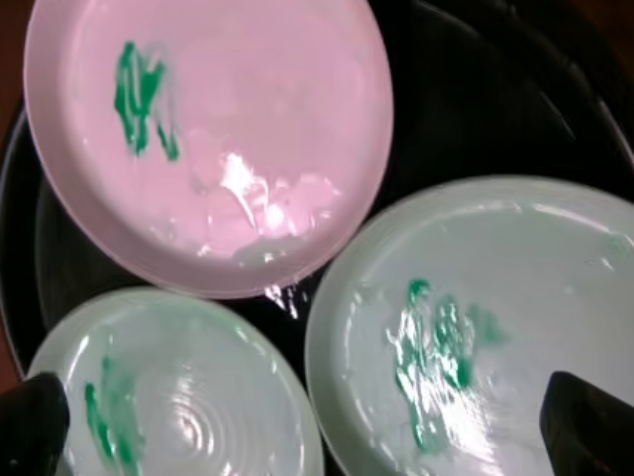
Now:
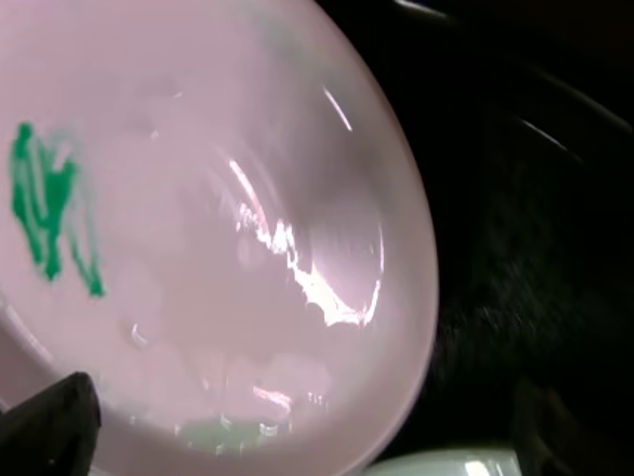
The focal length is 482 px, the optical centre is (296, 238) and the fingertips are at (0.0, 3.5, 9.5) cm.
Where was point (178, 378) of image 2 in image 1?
[231, 211]
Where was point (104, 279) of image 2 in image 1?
[180, 143]
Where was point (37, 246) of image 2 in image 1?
[131, 129]
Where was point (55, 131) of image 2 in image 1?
[151, 44]
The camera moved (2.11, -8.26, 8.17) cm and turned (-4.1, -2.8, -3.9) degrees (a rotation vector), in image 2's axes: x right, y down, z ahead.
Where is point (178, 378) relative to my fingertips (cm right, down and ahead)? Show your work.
In image 1: (231, 211)
Lens distortion: small
With the camera's turn undone = (231, 211) rotated by (4.1, 2.8, 3.9) degrees = (258, 173)
Disparity in y = 173 - 378 = -205 px
Pixels from centre = 173 - 238 = -65 px
Depth = (focal length * move down - pixels from centre * move ahead) / disparity = (482 * (-8.26) - (-65) * 8.17) / (-205) = (-3981.32 - (-531.05)) / (-205) = -3450.27 / (-205) = 16.8 cm
Right of the camera = (x - centre x) * depth / focal length = (178 - 296) * 16.8 / 482 = -4.1 cm
Down from the camera = (y - centre y) * depth / focal length = (378 - 238) * 16.8 / 482 = 4.9 cm
From the fingertips = (right, down, depth) - fingertips = (-4.1, 4.9, 16.8) - (0.0, 3.5, 9.5) = (-4.1, 1.4, 7.3) cm
Between the fingers? no
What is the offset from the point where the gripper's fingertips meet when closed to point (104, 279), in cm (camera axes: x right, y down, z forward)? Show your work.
In image 1: (180, 143)
Lens distortion: small
With the camera's turn undone = (180, 143) rotated by (4.1, 2.8, 3.9) degrees = (211, 101)
Disparity in y = 101 - 279 = -178 px
Pixels from centre = 101 - 238 = -137 px
Depth = (focal length * move down - pixels from centre * move ahead) / disparity = (482 * (-8.26) - (-137) * 8.17) / (-178) = (-3981.32 - (-1119.29)) / (-178) = -2862.03 / (-178) = 16.1 cm
Right of the camera = (x - centre x) * depth / focal length = (104 - 296) * 16.1 / 482 = -6.4 cm
Down from the camera = (y - centre y) * depth / focal length = (279 - 238) * 16.1 / 482 = 1.4 cm
From the fingertips = (right, down, depth) - fingertips = (-6.4, 1.4, 16.1) - (0.0, 3.5, 9.5) = (-6.4, -2.1, 6.6) cm
Between the fingers? no
